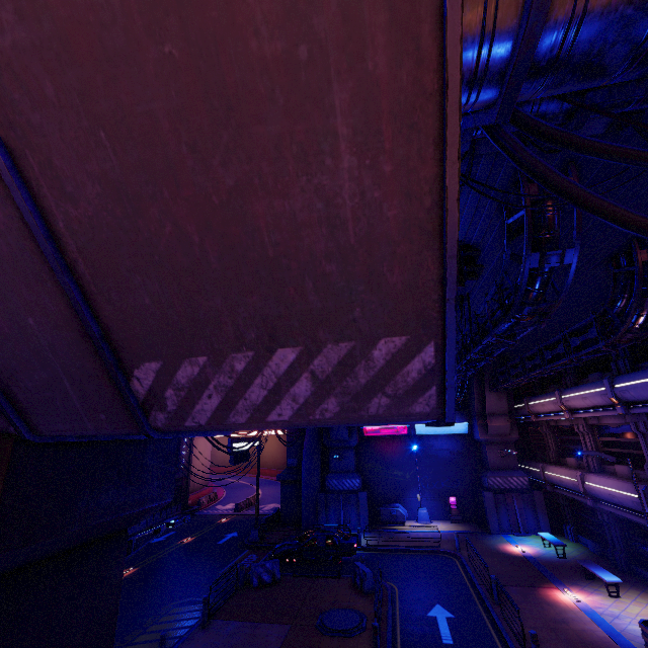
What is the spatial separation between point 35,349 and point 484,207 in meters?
9.21

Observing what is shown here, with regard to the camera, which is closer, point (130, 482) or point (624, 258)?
point (130, 482)

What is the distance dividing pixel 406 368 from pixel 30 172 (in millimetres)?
3011

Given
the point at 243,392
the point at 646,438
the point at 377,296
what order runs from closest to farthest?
the point at 377,296
the point at 243,392
the point at 646,438

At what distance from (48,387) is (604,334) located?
15448 millimetres

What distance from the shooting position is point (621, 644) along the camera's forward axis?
11.3 m

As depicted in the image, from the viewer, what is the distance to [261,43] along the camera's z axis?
1749 mm

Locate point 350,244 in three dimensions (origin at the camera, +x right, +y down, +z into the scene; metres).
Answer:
(0.18, -0.54, 2.18)

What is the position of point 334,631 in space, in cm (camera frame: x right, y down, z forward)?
(41, 1187, 1252)

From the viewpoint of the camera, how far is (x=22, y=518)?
349 centimetres

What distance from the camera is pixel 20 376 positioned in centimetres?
310

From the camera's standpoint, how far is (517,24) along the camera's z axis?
2787 millimetres

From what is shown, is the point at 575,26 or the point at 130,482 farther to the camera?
the point at 130,482

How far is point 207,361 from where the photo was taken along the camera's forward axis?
2.77 meters

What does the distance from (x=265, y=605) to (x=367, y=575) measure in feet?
16.0

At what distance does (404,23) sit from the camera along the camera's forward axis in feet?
5.41

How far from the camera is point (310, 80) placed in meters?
1.80

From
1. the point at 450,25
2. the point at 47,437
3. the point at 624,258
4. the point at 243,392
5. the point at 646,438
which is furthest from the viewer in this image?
the point at 646,438

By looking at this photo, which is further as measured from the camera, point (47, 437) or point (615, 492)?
point (615, 492)

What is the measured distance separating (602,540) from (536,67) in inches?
1037

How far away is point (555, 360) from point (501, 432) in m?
12.4

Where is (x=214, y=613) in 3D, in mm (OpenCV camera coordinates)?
(-4818, 12679, 14211)

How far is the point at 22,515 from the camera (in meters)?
3.49
